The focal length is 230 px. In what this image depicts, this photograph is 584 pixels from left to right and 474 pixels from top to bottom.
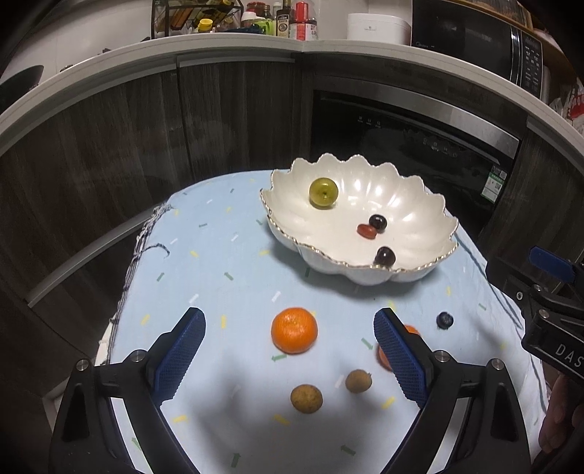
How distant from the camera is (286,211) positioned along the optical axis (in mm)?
333

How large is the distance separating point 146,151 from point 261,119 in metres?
0.33

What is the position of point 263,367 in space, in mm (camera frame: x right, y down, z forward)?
(-24, 114, 191)

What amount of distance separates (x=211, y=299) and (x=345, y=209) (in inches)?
10.20

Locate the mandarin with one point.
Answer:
[294, 330]

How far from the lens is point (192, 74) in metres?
0.35

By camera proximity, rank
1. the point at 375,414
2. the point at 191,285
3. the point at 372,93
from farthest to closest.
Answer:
the point at 372,93
the point at 191,285
the point at 375,414

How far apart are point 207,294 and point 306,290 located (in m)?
0.12

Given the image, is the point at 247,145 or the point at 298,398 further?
the point at 247,145

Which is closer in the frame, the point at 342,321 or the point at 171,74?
the point at 342,321

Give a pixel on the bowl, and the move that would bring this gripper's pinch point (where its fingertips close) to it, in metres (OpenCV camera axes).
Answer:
(416, 204), offset (0.222, -0.111, 0.207)

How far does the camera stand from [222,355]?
197mm

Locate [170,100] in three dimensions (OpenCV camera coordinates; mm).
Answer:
(-253, -318, 355)

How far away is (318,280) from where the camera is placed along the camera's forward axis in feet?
0.89

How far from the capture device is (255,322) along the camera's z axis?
0.744 feet

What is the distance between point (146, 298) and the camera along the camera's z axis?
0.23m

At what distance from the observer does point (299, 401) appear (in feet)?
0.50

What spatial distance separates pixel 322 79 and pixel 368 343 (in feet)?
2.21

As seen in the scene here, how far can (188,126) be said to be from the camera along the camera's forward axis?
42.6 cm
